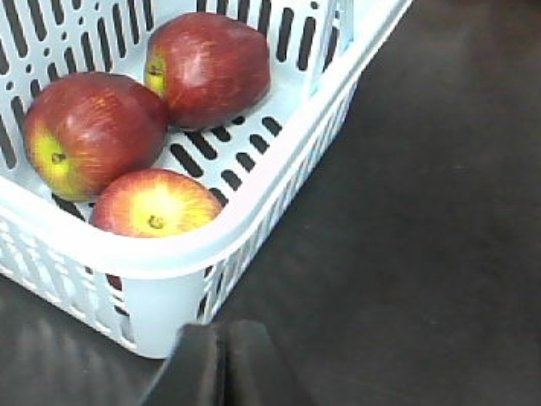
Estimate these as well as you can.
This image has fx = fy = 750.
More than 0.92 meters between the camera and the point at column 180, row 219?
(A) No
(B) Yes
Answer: A
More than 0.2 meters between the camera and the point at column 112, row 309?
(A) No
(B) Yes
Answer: B
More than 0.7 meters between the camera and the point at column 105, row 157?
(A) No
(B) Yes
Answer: A
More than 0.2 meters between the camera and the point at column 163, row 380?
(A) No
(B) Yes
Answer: A
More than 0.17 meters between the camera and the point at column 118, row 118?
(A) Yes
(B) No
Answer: A
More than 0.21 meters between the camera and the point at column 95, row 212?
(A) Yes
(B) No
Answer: A
